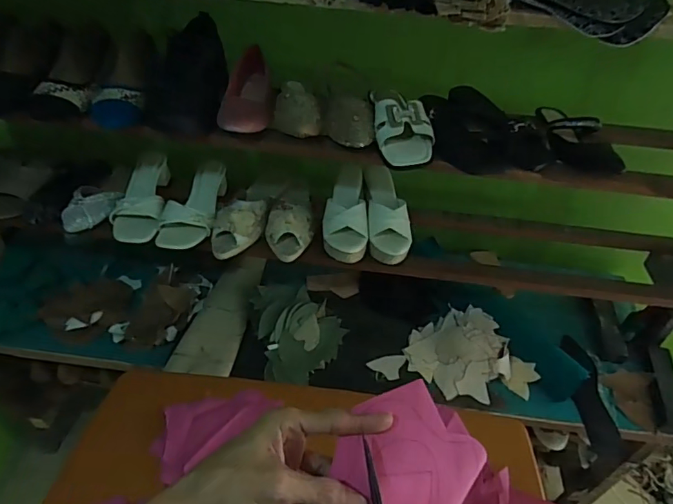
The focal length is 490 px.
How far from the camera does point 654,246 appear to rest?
3.396ft

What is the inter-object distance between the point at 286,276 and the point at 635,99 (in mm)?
844

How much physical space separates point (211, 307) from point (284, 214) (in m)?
0.263

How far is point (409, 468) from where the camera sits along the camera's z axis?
38.6 cm

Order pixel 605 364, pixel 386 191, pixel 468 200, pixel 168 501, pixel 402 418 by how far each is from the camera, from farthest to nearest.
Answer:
1. pixel 468 200
2. pixel 605 364
3. pixel 386 191
4. pixel 402 418
5. pixel 168 501

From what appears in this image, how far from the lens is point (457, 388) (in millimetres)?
995

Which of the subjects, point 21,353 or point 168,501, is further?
point 21,353

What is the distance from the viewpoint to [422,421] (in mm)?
398

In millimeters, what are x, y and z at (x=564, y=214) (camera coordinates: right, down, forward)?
(538, -89, 1143)

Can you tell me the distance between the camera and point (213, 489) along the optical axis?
330mm

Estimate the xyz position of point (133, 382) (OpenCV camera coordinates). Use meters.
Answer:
(-0.336, 0.217, 0.818)

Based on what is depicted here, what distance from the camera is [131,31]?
0.874 meters

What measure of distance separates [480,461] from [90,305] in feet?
3.102

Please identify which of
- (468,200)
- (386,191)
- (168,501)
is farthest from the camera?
(468,200)

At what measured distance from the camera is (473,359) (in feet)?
3.271

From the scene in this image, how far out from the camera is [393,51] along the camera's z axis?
1022mm

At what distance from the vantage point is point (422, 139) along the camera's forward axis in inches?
29.95

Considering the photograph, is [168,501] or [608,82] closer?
[168,501]

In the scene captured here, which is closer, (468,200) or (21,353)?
(21,353)

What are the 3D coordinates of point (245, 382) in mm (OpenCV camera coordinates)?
(-163, 235, 882)

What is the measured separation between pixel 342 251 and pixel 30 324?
2.379ft

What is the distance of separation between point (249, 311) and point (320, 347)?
0.166 meters

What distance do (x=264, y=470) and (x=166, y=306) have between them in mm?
781
